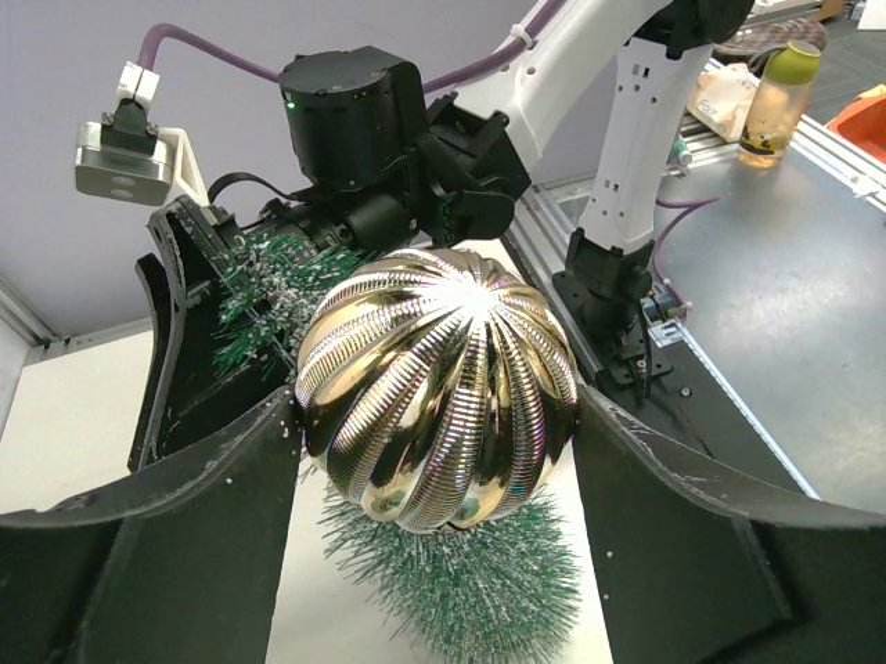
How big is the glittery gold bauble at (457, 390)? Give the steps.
True size ≈ 7.1 cm
Edge pixels: (296, 390), (575, 390)
Size in pixels = 575 − 296 = 279 px
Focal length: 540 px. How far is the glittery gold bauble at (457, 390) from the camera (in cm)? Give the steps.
Depth = focal length × true size ÷ size in pixels = 540 × 7.1 ÷ 279 = 13.7 cm
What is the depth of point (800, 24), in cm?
146.1
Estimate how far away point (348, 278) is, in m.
0.15
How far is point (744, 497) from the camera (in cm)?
7.6
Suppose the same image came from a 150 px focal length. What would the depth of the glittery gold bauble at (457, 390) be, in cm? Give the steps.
Depth = focal length × true size ÷ size in pixels = 150 × 7.1 ÷ 279 = 3.8 cm
